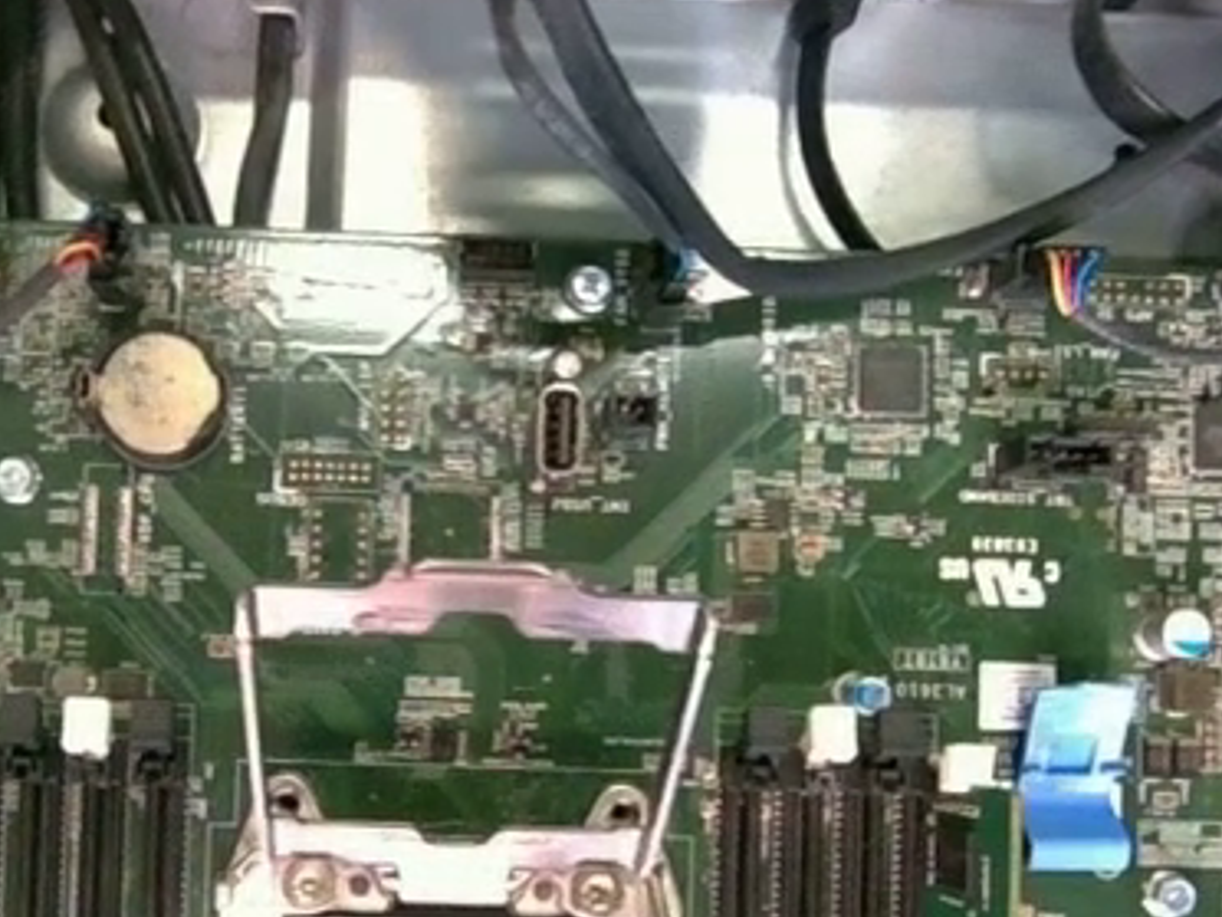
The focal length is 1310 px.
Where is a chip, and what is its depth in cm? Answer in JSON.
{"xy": [891, 369], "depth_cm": 22.0}
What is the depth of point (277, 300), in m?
0.219
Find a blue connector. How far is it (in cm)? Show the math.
Position in the image: (1072, 764)
Opposite edges: (1073, 871), (1081, 684)
Size in the image = sqrt((1081 - 1073)^2 + (871 - 684)^2) = 187 px
Real size ≈ 3.1 cm
Distance = focal length * real size / size in the image = 1310 * 3.1 / 187 = 21.7 cm
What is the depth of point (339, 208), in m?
0.234
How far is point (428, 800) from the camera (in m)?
0.215
